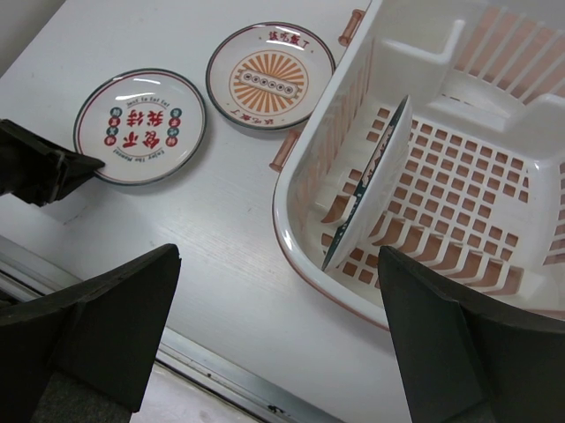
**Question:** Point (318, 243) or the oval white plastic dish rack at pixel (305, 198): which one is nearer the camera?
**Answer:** The oval white plastic dish rack at pixel (305, 198).

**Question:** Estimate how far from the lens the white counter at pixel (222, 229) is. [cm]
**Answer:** 47.4 cm.

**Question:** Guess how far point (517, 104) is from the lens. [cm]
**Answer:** 47.8 cm.

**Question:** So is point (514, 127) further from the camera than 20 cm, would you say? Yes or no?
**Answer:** Yes.

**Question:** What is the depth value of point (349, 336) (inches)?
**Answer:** 16.7 in.

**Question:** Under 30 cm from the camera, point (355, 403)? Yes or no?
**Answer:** No.

